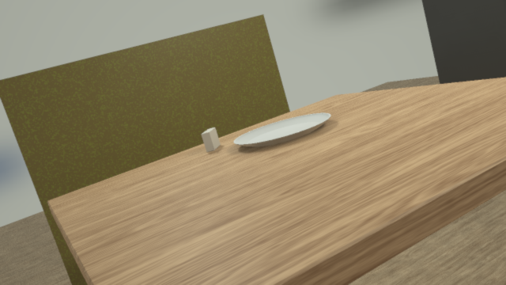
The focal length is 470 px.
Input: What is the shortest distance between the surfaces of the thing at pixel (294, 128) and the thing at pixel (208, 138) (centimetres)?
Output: 5.4
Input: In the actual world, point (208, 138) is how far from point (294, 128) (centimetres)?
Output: 17.1
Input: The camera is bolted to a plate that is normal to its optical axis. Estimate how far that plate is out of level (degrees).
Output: 80
